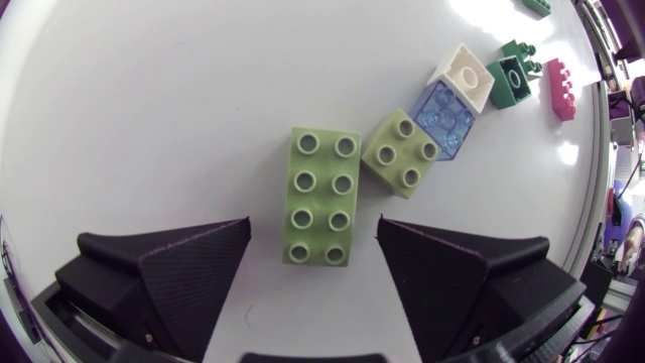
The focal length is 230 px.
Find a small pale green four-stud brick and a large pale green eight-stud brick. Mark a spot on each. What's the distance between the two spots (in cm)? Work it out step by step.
Small pale green four-stud brick: pixel (400, 152), depth ≈ 9.9 cm
Large pale green eight-stud brick: pixel (321, 197), depth ≈ 9.7 cm
Difference across the image ≈ 4.1 cm
Depth difference = 9.9 − 9.7 = 0.2 cm
Straight-line distance = √(difference across the image² + depth difference²) = √(4.1² + 0.2²) = 4.1 cm
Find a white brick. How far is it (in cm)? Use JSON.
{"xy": [466, 75], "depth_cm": 10.2}
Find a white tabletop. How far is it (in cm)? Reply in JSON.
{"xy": [151, 101], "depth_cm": 11.6}
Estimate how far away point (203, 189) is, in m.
0.116
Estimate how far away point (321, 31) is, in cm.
11.9
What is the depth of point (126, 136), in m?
0.115
